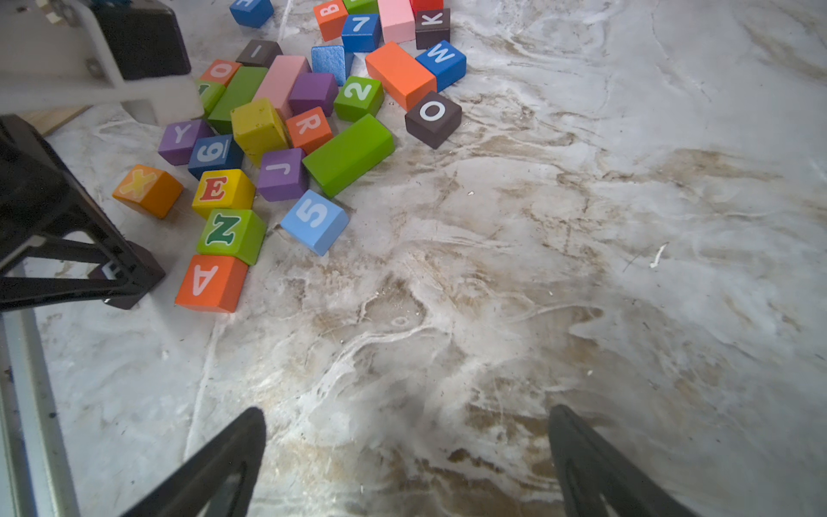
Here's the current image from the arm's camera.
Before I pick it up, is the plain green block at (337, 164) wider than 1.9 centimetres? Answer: Yes.
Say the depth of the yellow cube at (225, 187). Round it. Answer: Around 19 centimetres.
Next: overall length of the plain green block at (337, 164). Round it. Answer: Around 6 centimetres.
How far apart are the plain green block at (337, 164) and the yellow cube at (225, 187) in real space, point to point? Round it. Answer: Around 8 centimetres.
